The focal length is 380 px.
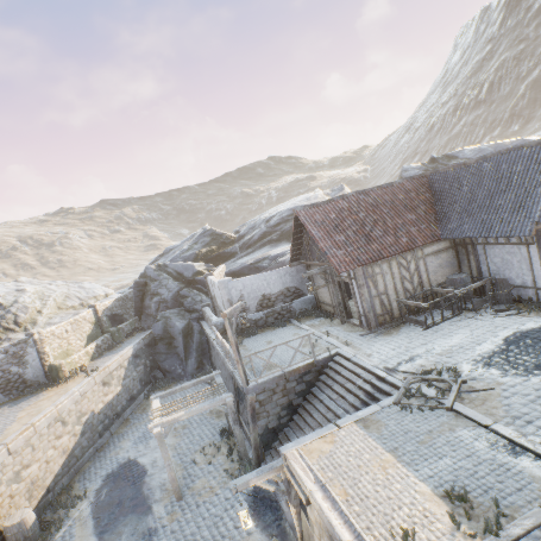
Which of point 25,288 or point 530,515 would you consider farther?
point 25,288

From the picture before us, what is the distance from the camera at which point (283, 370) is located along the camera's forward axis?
1520 centimetres

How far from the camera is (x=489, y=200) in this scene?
15.6 metres

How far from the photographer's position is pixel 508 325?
13.8 m

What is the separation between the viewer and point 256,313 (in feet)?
71.3

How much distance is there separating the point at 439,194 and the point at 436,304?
5709 millimetres

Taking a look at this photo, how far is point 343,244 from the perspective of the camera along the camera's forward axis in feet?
55.6

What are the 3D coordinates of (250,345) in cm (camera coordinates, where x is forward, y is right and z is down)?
(1940, -103, 376)

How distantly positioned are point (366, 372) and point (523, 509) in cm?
684

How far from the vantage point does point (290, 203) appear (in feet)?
129

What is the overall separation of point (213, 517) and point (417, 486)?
8.27 meters

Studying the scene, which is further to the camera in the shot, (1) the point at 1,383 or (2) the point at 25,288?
(2) the point at 25,288

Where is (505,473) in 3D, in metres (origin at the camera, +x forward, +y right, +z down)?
(7.61, 4.60, 3.96)

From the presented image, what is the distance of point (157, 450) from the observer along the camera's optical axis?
18.4 metres

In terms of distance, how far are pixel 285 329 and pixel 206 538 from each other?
9.97 meters

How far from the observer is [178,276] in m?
30.8

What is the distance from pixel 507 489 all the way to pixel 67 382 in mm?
21426

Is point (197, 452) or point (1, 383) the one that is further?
point (1, 383)

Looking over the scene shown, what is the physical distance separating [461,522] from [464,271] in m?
13.2

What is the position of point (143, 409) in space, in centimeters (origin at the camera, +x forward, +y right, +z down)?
(2352, -780, 848)

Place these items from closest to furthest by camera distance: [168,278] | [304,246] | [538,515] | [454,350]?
[538,515]
[454,350]
[304,246]
[168,278]

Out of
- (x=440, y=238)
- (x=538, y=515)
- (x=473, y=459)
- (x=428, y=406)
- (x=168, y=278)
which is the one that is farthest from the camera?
(x=168, y=278)

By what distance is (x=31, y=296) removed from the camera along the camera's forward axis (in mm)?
31553
